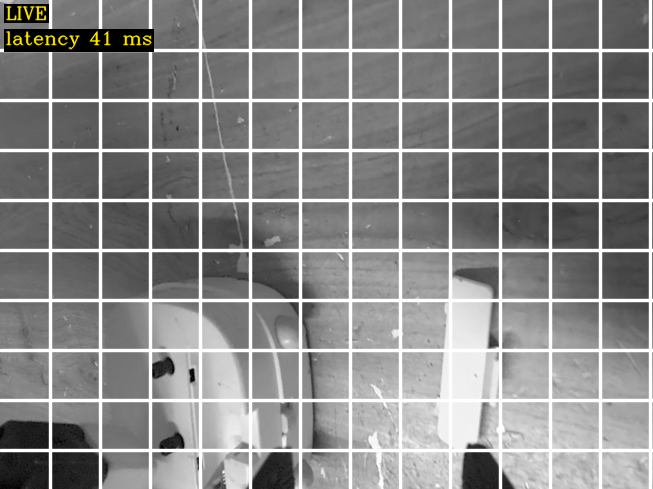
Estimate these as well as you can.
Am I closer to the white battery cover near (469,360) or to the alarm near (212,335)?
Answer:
The white battery cover is nearest.
